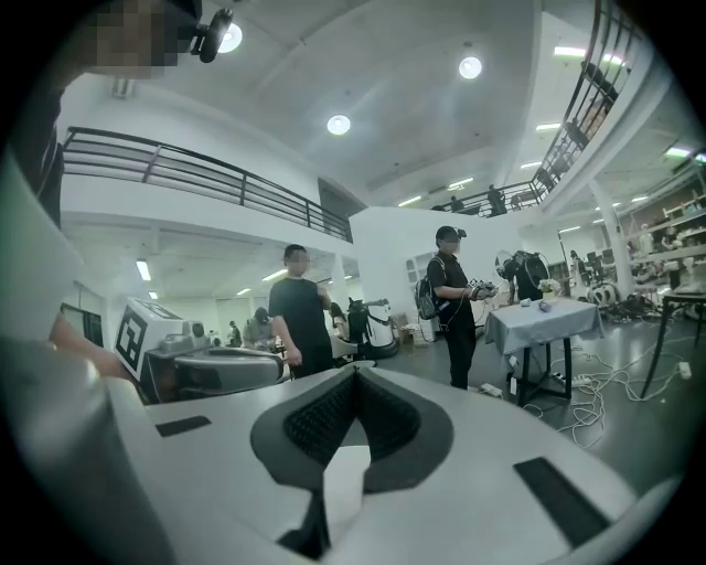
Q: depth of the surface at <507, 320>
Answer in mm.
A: About 990 millimetres.
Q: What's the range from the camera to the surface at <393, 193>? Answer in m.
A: About 7.223 metres.
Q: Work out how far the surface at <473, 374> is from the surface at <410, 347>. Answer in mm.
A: About 1964 millimetres.
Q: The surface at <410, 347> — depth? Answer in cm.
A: About 363.3 centimetres.
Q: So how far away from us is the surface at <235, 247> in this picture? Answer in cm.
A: About 307.4 centimetres.
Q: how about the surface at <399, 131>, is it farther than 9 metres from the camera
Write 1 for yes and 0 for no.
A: 0
